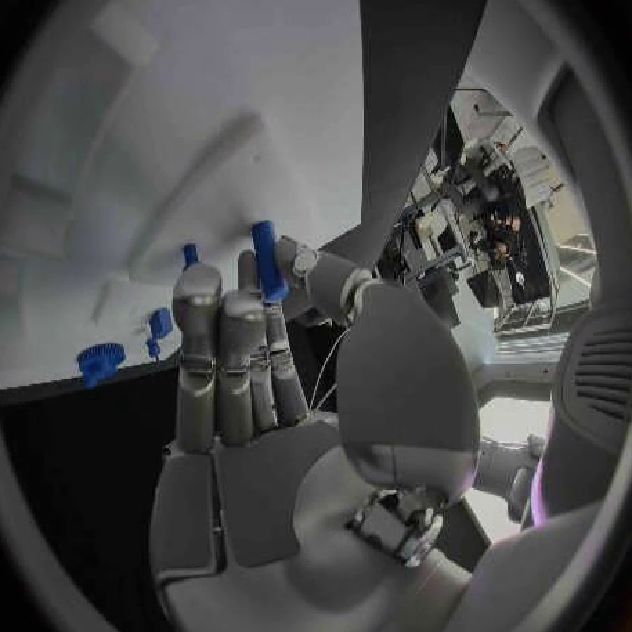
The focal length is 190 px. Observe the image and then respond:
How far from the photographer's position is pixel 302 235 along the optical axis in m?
0.175

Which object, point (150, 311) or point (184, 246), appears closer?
point (184, 246)

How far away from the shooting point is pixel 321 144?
0.089m

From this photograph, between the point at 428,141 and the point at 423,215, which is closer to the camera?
the point at 428,141

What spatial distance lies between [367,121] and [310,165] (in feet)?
0.139

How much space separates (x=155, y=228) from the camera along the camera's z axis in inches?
2.87

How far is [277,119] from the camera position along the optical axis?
0.065 m

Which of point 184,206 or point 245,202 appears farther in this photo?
point 245,202

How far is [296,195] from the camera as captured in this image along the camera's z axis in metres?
0.119

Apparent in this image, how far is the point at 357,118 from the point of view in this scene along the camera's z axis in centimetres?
8.1

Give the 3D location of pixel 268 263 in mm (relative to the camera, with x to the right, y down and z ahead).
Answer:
(-29, -26, 112)

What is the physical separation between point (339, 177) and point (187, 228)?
0.107m

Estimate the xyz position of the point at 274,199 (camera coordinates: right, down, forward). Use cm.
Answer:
(-2.7, -6.1, 11.1)

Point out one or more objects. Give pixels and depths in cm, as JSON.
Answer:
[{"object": "blue peg", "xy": [267, 259], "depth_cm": 11.2}]

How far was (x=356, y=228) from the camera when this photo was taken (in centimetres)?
22.7

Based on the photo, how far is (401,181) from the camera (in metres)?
0.165

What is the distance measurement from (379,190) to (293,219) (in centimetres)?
9.5

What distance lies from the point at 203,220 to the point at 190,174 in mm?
28
